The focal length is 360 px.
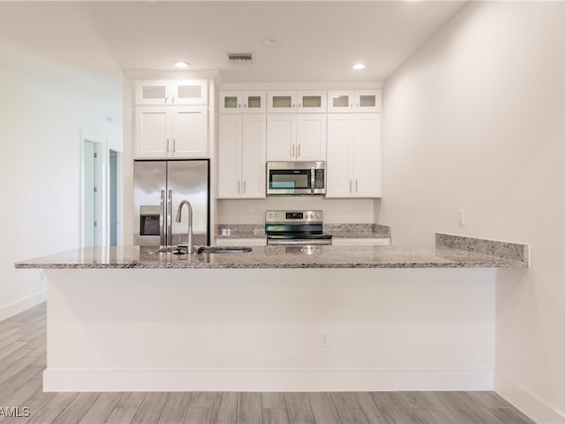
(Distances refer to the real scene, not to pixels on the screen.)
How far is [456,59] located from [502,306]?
179 cm

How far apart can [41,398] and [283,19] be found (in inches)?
123

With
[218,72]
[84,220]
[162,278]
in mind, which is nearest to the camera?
[162,278]

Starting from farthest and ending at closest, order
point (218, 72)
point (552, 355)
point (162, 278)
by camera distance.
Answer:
point (218, 72), point (162, 278), point (552, 355)

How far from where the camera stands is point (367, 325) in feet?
7.93

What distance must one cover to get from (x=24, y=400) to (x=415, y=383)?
2488mm

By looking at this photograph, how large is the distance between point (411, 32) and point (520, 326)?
2364mm

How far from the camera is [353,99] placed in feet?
14.4

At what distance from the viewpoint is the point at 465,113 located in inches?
103

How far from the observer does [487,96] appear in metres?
2.38

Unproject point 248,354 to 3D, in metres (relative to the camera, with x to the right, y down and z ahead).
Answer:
(-0.22, 0.94, 2.40)

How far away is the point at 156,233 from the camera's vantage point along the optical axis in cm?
390

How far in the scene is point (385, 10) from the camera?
2711mm

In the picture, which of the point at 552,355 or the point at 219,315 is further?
the point at 219,315

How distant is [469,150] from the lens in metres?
2.58

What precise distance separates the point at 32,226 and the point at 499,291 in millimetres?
4855

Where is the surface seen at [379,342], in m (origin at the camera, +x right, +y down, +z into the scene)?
(0.64, 0.86, 2.42)

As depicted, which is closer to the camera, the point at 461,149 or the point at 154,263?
the point at 154,263

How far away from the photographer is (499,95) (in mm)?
2269

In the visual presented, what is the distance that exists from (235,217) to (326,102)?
1.83m

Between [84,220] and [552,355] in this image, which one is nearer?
[552,355]

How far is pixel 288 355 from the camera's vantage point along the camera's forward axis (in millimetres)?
2407

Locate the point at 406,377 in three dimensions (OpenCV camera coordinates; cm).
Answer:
(82, 109, 241)
